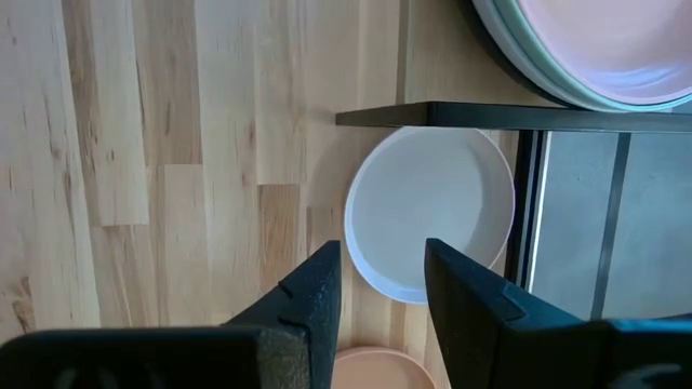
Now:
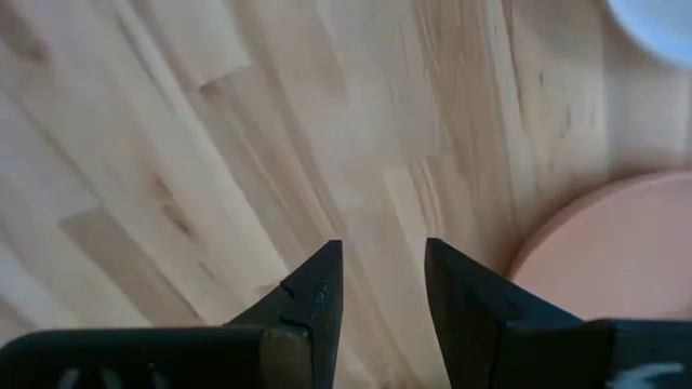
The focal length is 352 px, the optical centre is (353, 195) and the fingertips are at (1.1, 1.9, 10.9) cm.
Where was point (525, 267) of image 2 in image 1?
out of view
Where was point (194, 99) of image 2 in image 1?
[94, 232]
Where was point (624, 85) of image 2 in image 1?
[360, 293]
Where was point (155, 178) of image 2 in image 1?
[21, 277]
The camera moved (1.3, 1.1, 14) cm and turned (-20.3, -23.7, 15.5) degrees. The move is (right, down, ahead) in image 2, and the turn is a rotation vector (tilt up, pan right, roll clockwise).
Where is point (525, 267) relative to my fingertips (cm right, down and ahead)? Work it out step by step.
Same point in image 1: out of view, so can't triangulate
Depth ≈ 24.5 cm
Right of the camera = (x − centre x) × depth / focal length = (525 − 353) × 24.5 / 352 = 12.0 cm
Down from the camera = (y − centre y) × depth / focal length = (267 − 195) × 24.5 / 352 = 5.0 cm
Offset = (right, down, depth) − fingertips = (12.0, 5.0, 24.5) − (1.1, 1.9, 10.9) = (10.9, 3.1, 13.6) cm
Between the fingers? no
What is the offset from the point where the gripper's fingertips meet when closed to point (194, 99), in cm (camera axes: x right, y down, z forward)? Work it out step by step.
Same point in image 1: (94, 232)
Lens distortion: small
Without the rotation = (94, 232) rotated by (20.3, 23.7, -15.5) degrees = (273, 149)
Parallax in x = 273 − 194 = 79 px
Pixels from centre = 273 − 353 = -80 px
Depth = (focal length × move right − pixels from centre × move ahead) / parallax = (352 × 1.3 − (-80) × 14) / 79 = (457.6 − (-1120)) / 79 = 1577.6 / 79 = 20.0 cm
Right of the camera = (x − centre x) × depth / focal length = (194 − 353) × 20.0 / 352 = -9.0 cm
Down from the camera = (y − centre y) × depth / focal length = (99 − 195) × 20.0 / 352 = -5.5 cm
Offset = (right, down, depth) − fingertips = (-9.0, -5.5, 20.0) − (1.1, 1.9, 10.9) = (-10.1, -7.4, 9.1) cm
Between the fingers? no
